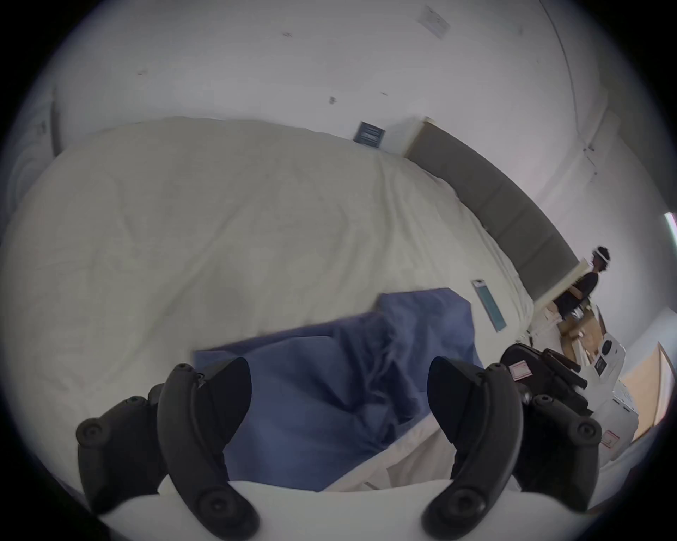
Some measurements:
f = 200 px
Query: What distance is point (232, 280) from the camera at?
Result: 0.237 m
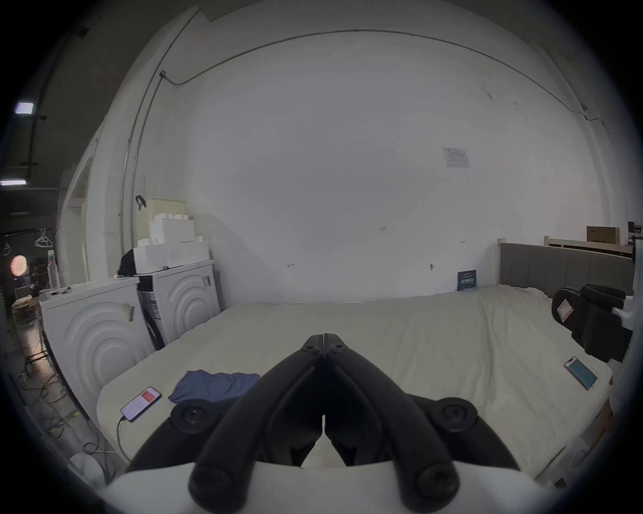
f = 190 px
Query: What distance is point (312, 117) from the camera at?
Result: 1.184 m
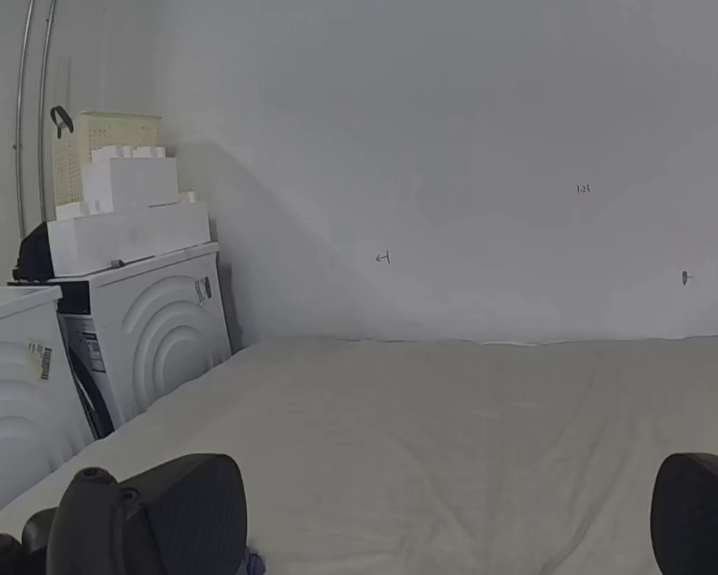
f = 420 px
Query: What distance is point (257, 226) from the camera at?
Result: 1.521 m
